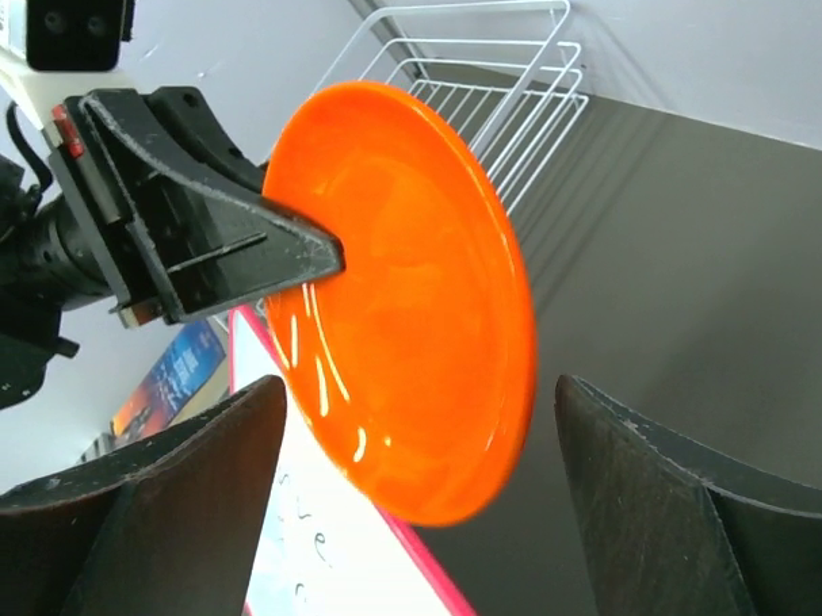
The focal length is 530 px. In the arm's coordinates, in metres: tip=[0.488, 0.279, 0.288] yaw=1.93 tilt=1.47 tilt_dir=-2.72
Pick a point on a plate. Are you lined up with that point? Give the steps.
Plate: at (405, 283)
Where the gripper would land if it went straight down: (467, 419)
Offset right in the image ≈ -0.015 m
Offset up in the image ≈ 0.049 m
Image right, in the arm's axes = (cos(yaw), sin(yaw)) = (cos(1.93), sin(1.93)) = (-0.352, 0.936)
Image up, in the arm's axes = (-sin(yaw), cos(yaw)) = (-0.936, -0.352)
Move = offset right · image right + offset up · image up = -0.015 · (-0.352, 0.936) + 0.049 · (-0.936, -0.352) = (-0.041, -0.031) m
Goal = tip + move = (0.488, 0.279) + (-0.041, -0.031) = (0.447, 0.248) m
Distance to move = √((-0.041)² + (-0.031)²) = 0.051 m
Lined up (within 0.02 m)? 0.051 ≥ 0.02, so no
